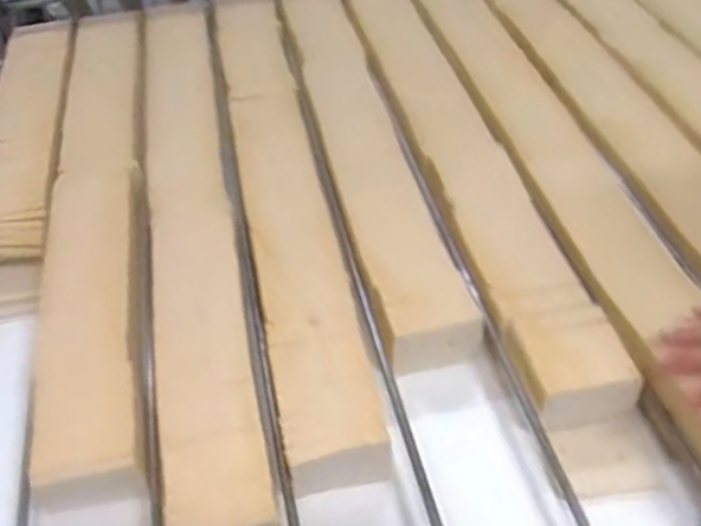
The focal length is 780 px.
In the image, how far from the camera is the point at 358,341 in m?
0.631

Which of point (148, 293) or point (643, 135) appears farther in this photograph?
point (643, 135)

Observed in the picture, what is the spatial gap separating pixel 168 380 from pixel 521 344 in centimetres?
27.6

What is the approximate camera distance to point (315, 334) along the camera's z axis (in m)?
0.636

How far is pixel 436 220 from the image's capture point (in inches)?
28.68

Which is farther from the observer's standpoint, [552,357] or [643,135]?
[643,135]

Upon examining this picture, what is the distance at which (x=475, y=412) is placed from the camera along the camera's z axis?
62.9 centimetres

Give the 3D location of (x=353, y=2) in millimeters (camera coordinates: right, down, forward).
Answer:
(4, -330, 981)

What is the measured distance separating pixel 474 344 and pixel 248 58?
45.3 centimetres

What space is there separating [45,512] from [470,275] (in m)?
0.387

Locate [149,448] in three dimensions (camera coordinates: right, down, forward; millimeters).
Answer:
(-146, 135, 567)

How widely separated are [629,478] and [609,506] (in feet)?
0.103

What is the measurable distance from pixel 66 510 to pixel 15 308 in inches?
8.78

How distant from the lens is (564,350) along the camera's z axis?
615mm

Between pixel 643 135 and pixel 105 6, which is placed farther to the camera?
pixel 105 6

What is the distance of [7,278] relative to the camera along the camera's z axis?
28.96 inches

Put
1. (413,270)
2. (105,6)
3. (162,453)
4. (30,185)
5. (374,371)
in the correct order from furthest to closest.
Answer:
(105,6)
(30,185)
(413,270)
(374,371)
(162,453)

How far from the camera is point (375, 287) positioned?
0.666 metres

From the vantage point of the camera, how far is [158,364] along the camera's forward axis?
0.611 meters

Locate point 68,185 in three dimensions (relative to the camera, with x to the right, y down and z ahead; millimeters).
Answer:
(-284, -78, 773)

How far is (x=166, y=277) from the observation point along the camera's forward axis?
2.207ft

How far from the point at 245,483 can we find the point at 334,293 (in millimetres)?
188

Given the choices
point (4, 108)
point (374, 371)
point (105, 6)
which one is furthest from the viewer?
point (105, 6)
